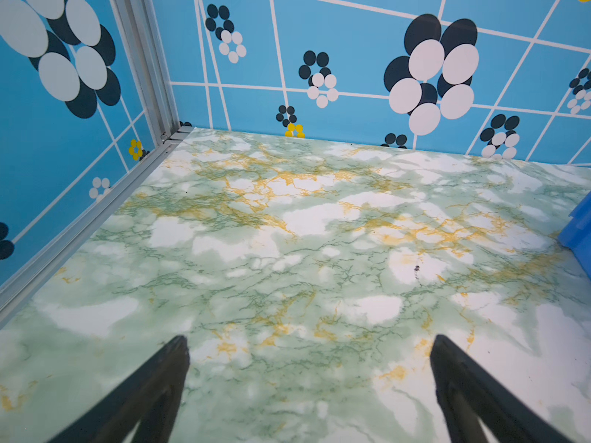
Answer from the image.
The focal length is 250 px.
Input: Camera-to-point column 20, row 172 range?
1) 30.2 in
2) 10.1 in
3) 17.4 in
Output: 2
Input: Report the depth value at point column 187, row 256.
1) 9.5 in
2) 5.1 in
Output: 1
Input: How far is point column 539, row 356 from where the picture was taken?
1) 7.4 in
2) 10.6 in
Output: 1
Input: How much further from the lens than point column 540, row 398 is point column 496, row 56?
1) 8.0 in
2) 14.0 in
Output: 1
Input: From the camera, how far is point column 316, row 275?
1) 9.2 in
2) 15.3 in
Output: 1
Input: Guess how far point column 308, row 252 is from the lens.
1) 47.2 in
2) 4.5 in
3) 21.6 in
4) 9.9 in
Output: 4
